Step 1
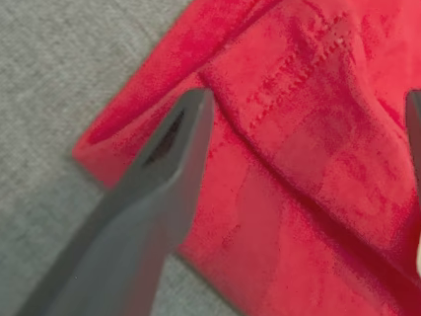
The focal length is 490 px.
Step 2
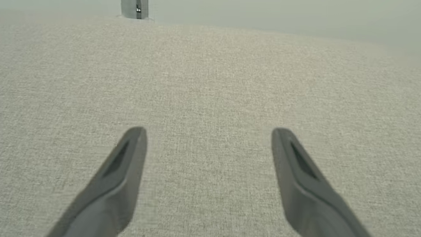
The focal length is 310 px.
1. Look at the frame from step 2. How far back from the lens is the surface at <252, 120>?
Approximately 10.9 inches.
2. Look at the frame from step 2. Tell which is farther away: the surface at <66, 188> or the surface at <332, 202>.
That would be the surface at <66, 188>.
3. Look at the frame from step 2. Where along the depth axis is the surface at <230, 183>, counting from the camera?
It's about 8.9 inches away.
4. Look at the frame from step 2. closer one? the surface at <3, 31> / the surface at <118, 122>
That would be the surface at <118, 122>.
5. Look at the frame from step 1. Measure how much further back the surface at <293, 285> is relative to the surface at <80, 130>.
Roughly 0.9 inches farther from the camera.
